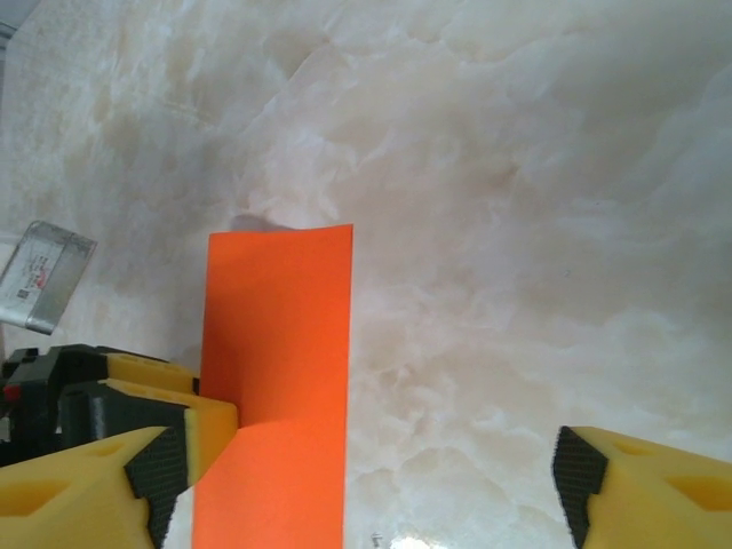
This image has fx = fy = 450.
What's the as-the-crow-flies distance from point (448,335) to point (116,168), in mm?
333 mm

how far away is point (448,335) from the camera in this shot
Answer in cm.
17.3 cm

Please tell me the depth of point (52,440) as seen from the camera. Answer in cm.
17.8 cm

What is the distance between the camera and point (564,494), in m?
0.090 m

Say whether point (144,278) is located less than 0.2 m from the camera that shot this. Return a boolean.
false

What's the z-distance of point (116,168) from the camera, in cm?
37.2 cm

